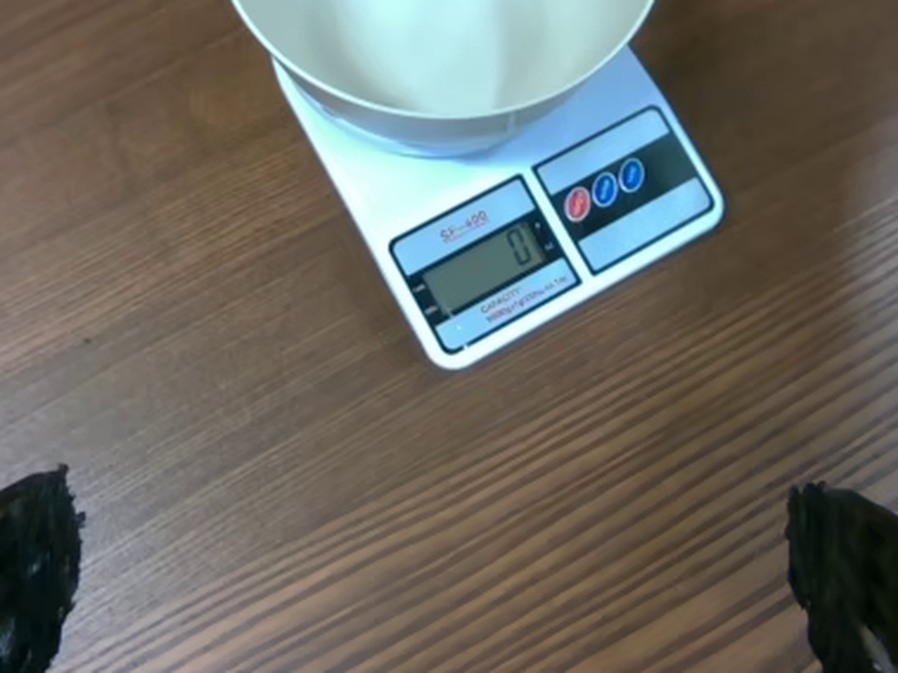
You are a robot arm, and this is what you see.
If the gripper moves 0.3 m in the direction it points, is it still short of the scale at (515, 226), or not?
no
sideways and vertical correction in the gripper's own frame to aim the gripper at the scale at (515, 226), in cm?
2.7 cm right / 6.6 cm down
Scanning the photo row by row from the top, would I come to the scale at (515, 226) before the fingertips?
yes
